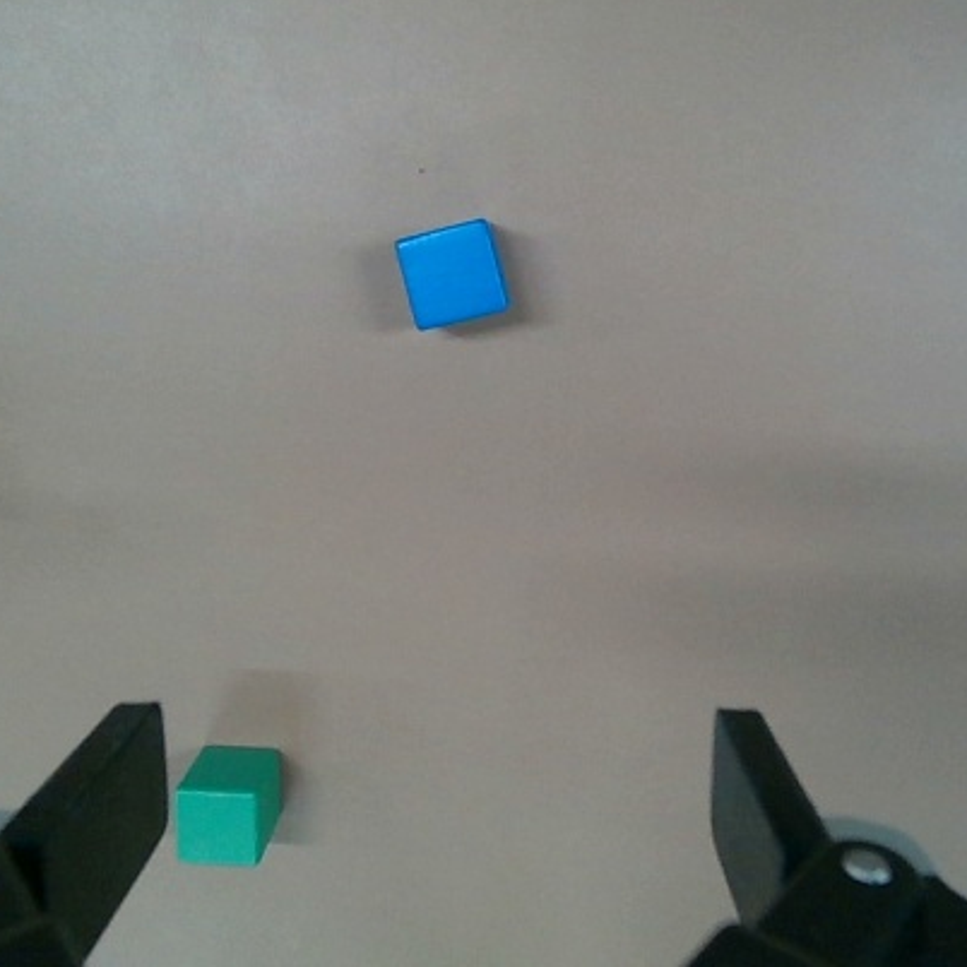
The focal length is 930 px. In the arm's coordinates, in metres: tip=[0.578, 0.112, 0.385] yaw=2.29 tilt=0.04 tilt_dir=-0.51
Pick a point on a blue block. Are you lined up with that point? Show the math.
Blue block: pixel (453, 275)
Spot straight below the gripper: (512, 409)
Offset right in the picture ≈ -0.028 m
Offset up in the picture ≈ 0.079 m
Picture right, in the arm's axes = (cos(yaw), sin(yaw)) = (cos(2.29), sin(2.29)) = (-0.659, 0.752)
Picture up, in the arm's axes = (-sin(yaw), cos(yaw)) = (-0.752, -0.659)
Move = offset right × picture right + offset up × picture up = -0.028 × (-0.659, 0.752) + 0.079 × (-0.752, -0.659) = (-0.041, -0.073) m
Goal = tip + move = (0.578, 0.112) + (-0.041, -0.073) = (0.537, 0.039) m
Length of the move = √((-0.041)² + (-0.073)²) = 0.084 m
Lined up (within 0.02 m)? 0.084 ≥ 0.02, so no
